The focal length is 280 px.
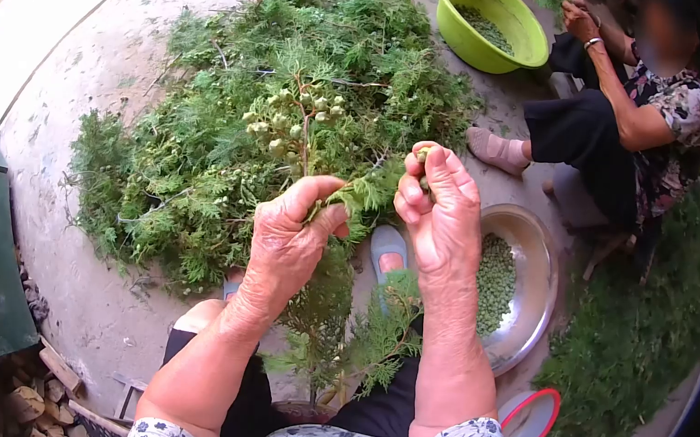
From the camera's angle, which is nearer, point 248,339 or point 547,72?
point 248,339

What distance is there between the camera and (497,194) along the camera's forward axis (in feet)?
2.653

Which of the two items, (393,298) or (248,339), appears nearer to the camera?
(248,339)

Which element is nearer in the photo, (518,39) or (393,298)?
(393,298)

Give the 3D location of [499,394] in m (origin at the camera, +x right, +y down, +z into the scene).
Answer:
(0.571, 0.636, 0.782)

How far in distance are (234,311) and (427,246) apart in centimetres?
17.8

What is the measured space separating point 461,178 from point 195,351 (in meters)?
0.293

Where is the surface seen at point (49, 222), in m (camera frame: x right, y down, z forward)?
(-1.074, 0.038, 0.585)

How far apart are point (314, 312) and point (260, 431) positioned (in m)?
0.245

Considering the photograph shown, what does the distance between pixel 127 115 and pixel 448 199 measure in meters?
0.951

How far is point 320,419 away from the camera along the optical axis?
41.3cm

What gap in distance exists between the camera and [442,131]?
748 mm

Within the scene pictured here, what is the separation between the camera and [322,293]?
43.7 cm

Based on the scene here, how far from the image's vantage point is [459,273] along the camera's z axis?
0.227 meters

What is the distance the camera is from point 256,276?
215mm

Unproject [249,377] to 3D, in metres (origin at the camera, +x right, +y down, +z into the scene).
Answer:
(-0.147, 0.253, 0.374)

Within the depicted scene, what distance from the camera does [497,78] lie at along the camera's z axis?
845 mm

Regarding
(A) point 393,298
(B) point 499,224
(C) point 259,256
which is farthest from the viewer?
(B) point 499,224

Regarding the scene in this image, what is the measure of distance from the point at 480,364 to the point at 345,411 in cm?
29.9

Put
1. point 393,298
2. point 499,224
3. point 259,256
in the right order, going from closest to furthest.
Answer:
1. point 259,256
2. point 393,298
3. point 499,224

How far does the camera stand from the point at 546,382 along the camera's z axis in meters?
0.806

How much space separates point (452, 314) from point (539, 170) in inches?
35.83

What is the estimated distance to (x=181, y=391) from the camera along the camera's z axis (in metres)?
0.195
